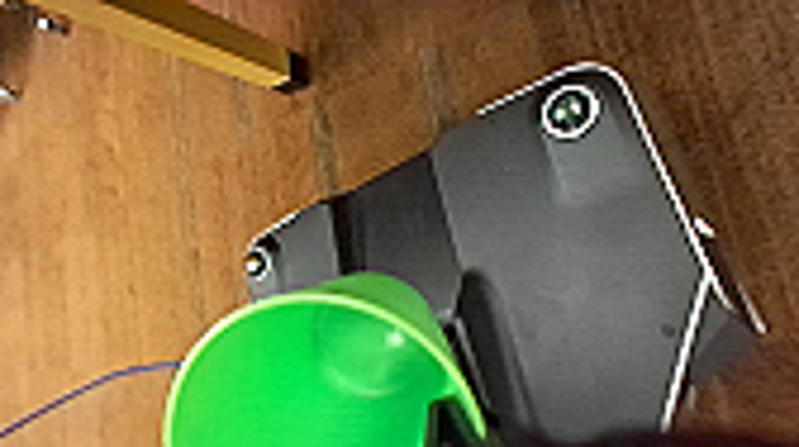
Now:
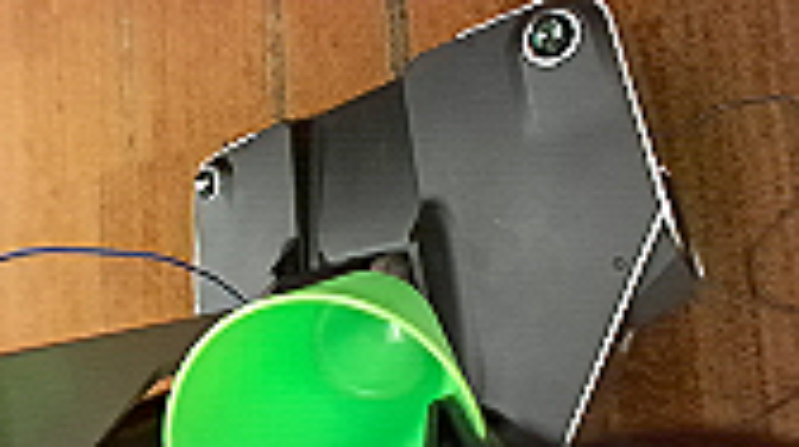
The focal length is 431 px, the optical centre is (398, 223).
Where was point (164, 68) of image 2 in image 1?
[207, 146]
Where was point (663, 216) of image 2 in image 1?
[709, 281]
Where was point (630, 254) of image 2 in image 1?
[678, 321]
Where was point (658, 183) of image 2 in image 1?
[697, 247]
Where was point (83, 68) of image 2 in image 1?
[136, 152]
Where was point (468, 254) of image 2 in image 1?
[513, 325]
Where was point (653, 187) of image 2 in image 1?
[694, 252]
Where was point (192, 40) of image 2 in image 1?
[231, 118]
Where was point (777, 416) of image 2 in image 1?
out of view
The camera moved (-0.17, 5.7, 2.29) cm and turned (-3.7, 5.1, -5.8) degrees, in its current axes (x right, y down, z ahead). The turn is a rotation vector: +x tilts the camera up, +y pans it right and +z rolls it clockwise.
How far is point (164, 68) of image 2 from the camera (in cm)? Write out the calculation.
Same point in image 1: (207, 146)
Lens distortion: small
Without the rotation = (207, 146) rotated by (3.7, -5.1, 5.8) degrees = (167, 91)
Disparity in y = 91 − 68 = 23 px
Pixels from centre = 91 − 223 = -132 px
Depth = (focal length × move down − pixels from centre × move ahead) ÷ disparity = (431 × 5.7 − (-132) × 2.29) ÷ 23 = (2456.7 − (-302.28)) ÷ 23 = 2758.98 ÷ 23 = 120.0 cm
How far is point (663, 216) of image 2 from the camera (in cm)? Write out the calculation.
Same point in image 1: (709, 281)
Lens distortion: small
Without the rotation = (709, 281) rotated by (3.7, -5.1, 5.8) degrees = (646, 278)
Disparity in y = 278 − 216 = 62 px
Pixels from centre = 278 − 223 = 55 px
Depth = (focal length × move down − pixels from centre × move ahead) ÷ disparity = (431 × 5.7 − 55 × 2.29) ÷ 62 = (2456.7 − 125.95) ÷ 62 = 2330.75 ÷ 62 = 37.6 cm
